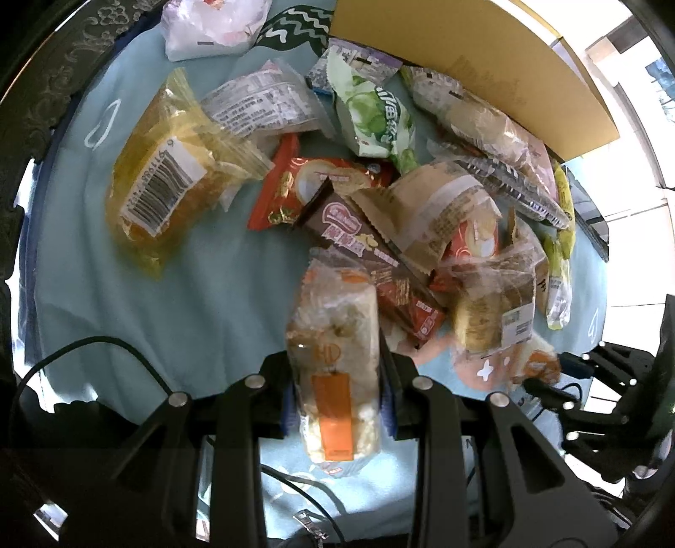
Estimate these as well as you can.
Find the real distance, not the image one, between point (198, 358) and point (407, 312). Measure in centimetres. Answer in JSON.
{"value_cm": 12.0}
Give the depth of point (143, 235) relative to the camera. Measure in centimetres. Answer in JSON.
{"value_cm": 9.9}
Check which of point (436, 187) and point (190, 105) is farther from the camera. Answer in JSON.
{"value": "point (436, 187)"}
I need the actual distance from point (436, 187) to point (190, 105), not the on-screen one. Measure in centimetres. Answer in JSON.
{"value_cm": 12.4}
How long would a straight line from point (143, 235) to point (439, 111) be? Measure in centimetres. Answer in JSON.
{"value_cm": 21.2}
What's the depth of point (407, 312) in this frame? Measure in centimetres. Answer in JSON.
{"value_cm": 14.0}
What is the distance between the camera and point (533, 299)? Measure in centimetres. Answer in JSON.
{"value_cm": 13.8}
Distance from camera: which is greater, point (198, 358) or point (439, 111)? Answer in JSON.
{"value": "point (439, 111)"}
